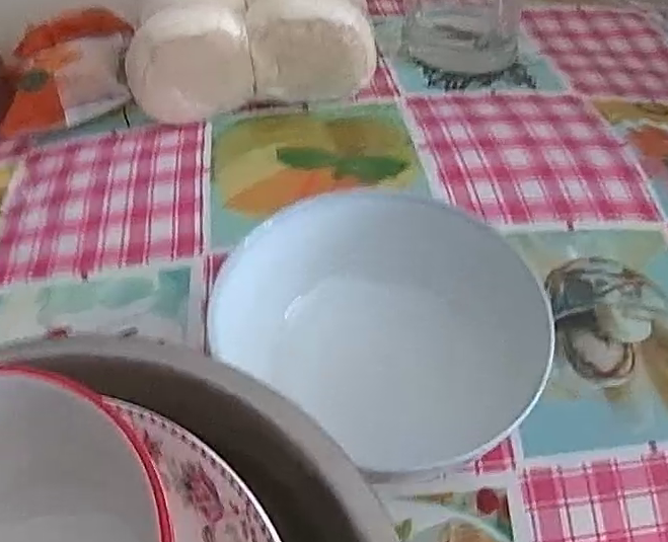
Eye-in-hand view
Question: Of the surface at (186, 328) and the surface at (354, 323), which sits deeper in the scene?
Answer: The surface at (186, 328)

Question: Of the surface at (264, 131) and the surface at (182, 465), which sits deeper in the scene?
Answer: The surface at (264, 131)

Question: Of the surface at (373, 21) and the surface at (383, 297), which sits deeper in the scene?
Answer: The surface at (373, 21)

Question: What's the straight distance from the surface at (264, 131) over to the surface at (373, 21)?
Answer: 173 millimetres

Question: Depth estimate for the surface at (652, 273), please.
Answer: 281 millimetres

